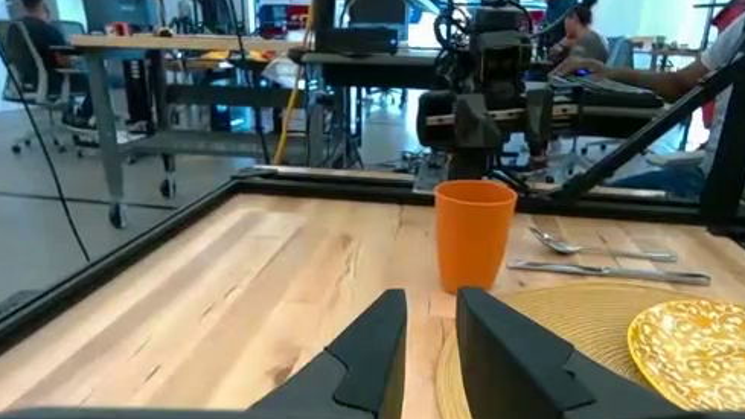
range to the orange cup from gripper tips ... 344 millimeters
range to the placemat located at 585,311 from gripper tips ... 404 millimeters
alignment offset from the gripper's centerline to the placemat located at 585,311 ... 177 millimeters right / 179 millimeters down
